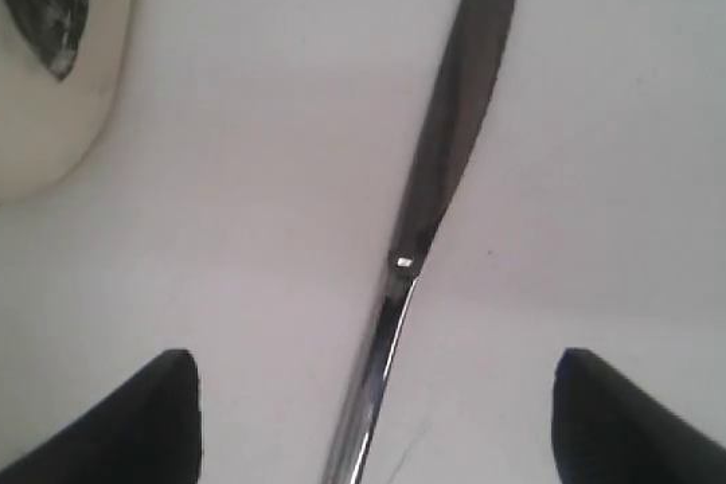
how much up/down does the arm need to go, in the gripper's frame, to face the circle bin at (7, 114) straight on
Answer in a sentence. In end-effector coordinates, the vertical delta from the gripper's pointing axis to the circle bin at (7, 114) is 35 mm up.
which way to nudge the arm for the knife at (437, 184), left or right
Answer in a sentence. In the photo, the knife at (437, 184) is found to the right of the gripper.
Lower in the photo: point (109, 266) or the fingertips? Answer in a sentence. In the photo, the fingertips appear lower than point (109, 266).
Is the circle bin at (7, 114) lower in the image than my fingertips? No.
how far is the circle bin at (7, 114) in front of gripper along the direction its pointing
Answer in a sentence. Projected onto the approach axis, the distance from the fingertips to the circle bin at (7, 114) comes to 80 mm.
